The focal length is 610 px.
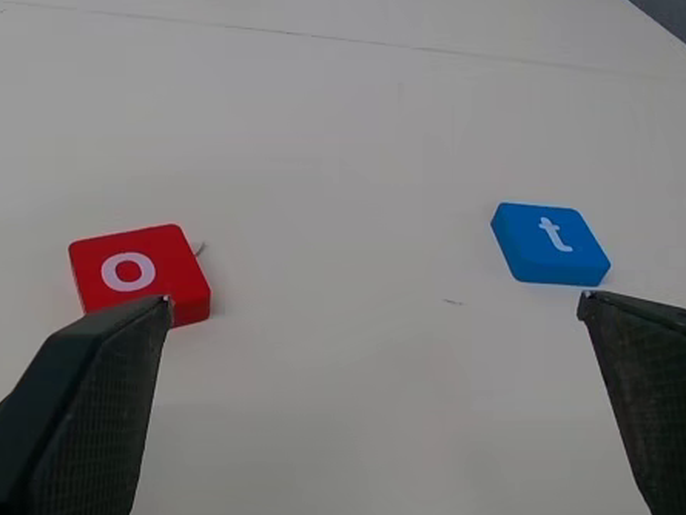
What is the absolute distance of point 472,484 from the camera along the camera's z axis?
0.141 meters

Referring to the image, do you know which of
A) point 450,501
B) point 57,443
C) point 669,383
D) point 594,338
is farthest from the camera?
point 450,501

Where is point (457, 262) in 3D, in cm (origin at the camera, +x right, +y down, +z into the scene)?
(3.9, 0.2, 21.0)

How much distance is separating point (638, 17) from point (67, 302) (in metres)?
0.495

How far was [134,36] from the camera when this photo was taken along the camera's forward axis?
285 millimetres

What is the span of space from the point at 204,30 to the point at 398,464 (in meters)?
0.245

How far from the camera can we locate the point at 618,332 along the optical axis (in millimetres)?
94

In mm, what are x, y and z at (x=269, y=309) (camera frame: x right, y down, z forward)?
(-21, 15, 176)

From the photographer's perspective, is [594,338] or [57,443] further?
[594,338]

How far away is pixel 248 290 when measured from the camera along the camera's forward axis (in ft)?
0.588

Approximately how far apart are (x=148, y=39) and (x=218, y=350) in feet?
0.620

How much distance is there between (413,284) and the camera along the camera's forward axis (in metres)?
0.197

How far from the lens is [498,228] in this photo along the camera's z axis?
225 mm

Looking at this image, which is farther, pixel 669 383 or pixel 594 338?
pixel 594 338

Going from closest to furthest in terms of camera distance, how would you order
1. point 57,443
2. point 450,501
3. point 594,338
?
point 57,443 < point 594,338 < point 450,501

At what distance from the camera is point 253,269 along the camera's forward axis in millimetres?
186

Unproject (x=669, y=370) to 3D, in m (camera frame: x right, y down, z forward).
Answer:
(0.043, 0.015, 0.081)

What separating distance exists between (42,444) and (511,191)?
0.219 m

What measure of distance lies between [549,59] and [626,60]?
68 mm

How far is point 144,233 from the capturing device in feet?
0.579

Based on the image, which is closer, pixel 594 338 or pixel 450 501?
pixel 594 338

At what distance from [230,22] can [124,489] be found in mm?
287

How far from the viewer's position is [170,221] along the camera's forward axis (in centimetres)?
19.3
